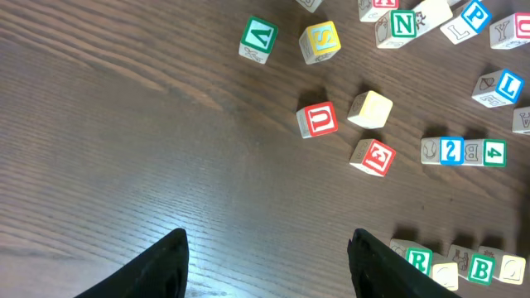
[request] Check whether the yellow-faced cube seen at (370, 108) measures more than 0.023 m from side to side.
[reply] Yes.
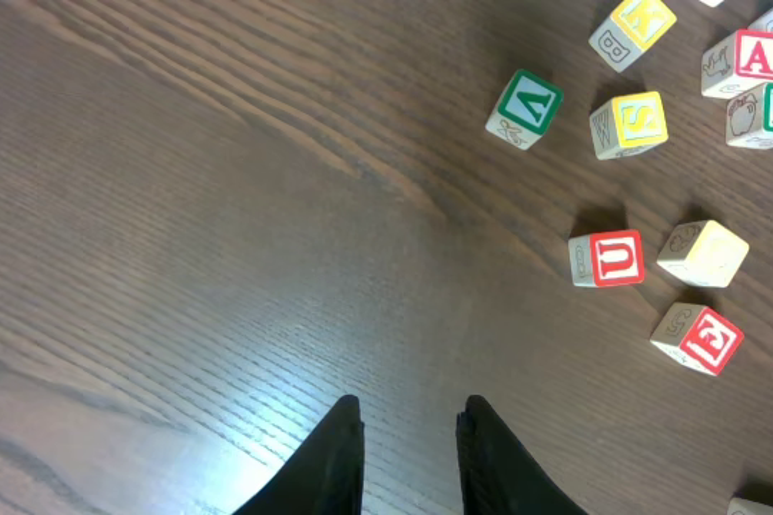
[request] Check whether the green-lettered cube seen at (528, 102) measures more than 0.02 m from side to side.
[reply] Yes.
